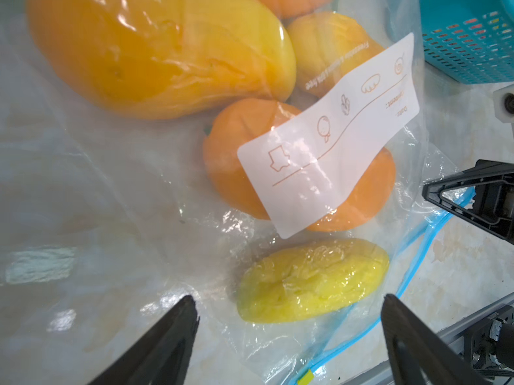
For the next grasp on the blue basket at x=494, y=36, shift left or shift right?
Right.
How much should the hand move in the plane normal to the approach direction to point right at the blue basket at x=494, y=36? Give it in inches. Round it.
Right by 7 inches, then up by 4 inches.
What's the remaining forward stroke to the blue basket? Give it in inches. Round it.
7 inches.
